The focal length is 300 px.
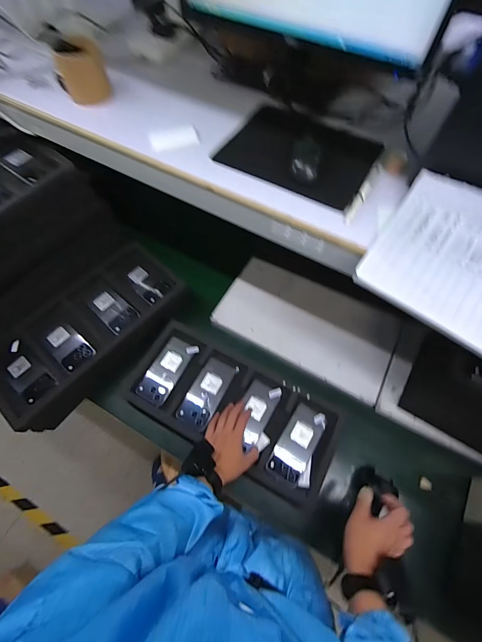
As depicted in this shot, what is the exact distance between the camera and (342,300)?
80.4 centimetres

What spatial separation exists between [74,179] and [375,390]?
2.711ft

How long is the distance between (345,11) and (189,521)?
2.767ft

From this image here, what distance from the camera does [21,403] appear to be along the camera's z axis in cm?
64.3

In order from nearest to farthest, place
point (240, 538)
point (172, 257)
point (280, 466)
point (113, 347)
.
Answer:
point (240, 538) → point (280, 466) → point (113, 347) → point (172, 257)

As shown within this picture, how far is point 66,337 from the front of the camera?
27.27 inches

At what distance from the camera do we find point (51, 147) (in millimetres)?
616

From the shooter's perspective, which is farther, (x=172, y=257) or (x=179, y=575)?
(x=172, y=257)

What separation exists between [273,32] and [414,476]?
0.94m

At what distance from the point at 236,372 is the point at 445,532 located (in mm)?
530

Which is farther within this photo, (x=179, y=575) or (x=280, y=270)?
(x=280, y=270)

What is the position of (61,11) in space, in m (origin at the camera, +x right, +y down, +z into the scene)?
(-0.374, -0.647, 0.623)

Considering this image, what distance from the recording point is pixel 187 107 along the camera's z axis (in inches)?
21.69

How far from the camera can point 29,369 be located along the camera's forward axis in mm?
674

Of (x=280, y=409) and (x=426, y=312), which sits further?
(x=280, y=409)

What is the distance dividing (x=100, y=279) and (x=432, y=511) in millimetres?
899

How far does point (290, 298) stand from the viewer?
0.82 meters

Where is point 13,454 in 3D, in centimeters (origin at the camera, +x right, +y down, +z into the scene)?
(-102.8, 60.7, 137.0)

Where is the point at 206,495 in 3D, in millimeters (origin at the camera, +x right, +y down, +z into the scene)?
(-54, 276, 473)

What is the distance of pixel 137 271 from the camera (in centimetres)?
75.2

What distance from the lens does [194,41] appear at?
634 millimetres

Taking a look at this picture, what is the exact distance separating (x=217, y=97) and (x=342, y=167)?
0.29m

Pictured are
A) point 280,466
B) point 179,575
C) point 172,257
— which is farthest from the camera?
point 172,257
